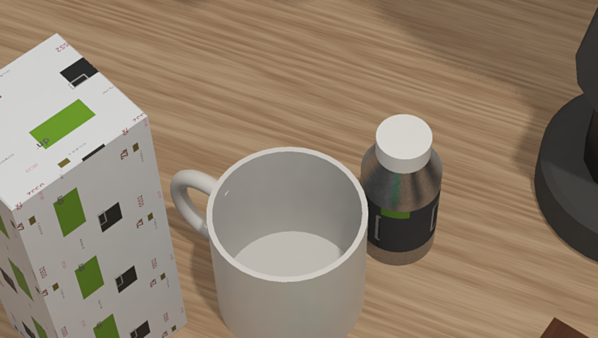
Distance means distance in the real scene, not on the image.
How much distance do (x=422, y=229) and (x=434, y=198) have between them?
24 mm

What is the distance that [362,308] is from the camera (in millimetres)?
723

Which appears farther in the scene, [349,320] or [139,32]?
[139,32]

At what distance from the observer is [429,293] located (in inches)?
28.71

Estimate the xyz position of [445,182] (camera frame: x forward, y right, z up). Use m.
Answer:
(0.774, 0.089, -0.008)

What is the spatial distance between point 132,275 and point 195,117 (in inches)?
7.35

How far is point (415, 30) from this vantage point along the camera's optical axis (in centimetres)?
84.6

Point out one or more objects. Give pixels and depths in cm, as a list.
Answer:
- bottle (401, 191): 68.3 cm

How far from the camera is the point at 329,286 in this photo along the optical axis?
65.4 cm

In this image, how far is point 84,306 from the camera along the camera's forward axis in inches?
24.73

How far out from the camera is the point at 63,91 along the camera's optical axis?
0.572m

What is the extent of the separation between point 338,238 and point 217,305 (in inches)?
3.15

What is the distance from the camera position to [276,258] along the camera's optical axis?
2.429 feet

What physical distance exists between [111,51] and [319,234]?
0.665 ft

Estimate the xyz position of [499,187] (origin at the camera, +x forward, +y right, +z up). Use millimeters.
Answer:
(771, 122, -11)

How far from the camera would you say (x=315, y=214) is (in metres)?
0.731

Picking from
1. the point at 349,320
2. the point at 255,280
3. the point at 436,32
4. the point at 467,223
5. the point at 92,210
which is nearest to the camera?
the point at 92,210

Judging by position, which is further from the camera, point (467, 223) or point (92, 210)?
point (467, 223)
